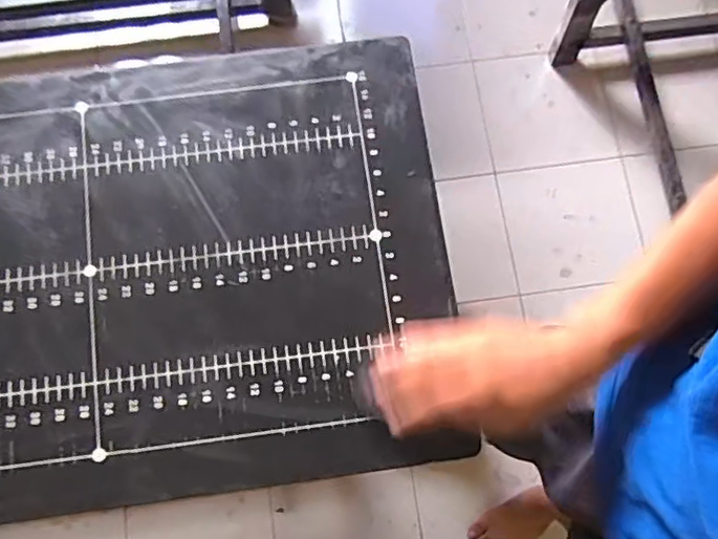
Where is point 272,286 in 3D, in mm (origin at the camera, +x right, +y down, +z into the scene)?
(-75, 17, 548)

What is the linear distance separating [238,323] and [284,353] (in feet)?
0.16

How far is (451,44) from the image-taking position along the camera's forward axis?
175.3cm

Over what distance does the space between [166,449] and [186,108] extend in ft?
1.03

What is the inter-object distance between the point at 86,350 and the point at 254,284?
0.496 ft

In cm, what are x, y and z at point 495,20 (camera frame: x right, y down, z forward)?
(35.4, -63.2, 175.5)

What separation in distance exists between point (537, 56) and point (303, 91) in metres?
1.27

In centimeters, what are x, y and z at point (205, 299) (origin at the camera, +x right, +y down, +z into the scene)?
(-13.2, 2.8, 54.6)

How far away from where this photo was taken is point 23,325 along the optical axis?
535 millimetres

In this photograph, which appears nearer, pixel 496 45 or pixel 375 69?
pixel 375 69

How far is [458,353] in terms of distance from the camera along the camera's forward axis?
0.49 metres

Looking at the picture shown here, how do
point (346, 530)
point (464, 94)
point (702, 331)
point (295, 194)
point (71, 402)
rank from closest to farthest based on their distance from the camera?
point (702, 331)
point (71, 402)
point (295, 194)
point (346, 530)
point (464, 94)

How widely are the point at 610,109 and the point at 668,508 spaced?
4.780 feet

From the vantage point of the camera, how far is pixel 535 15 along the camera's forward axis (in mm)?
1735

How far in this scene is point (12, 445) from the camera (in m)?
0.50

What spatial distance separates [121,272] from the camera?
0.55 m

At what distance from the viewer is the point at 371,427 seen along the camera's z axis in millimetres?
503

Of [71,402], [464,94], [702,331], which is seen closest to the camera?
[702,331]

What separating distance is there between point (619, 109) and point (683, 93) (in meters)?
0.18

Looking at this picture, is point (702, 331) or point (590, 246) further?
point (590, 246)

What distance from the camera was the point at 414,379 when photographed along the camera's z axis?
1.620 ft

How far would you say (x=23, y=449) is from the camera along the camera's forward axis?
49.7 cm

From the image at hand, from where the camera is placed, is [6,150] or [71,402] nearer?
[71,402]
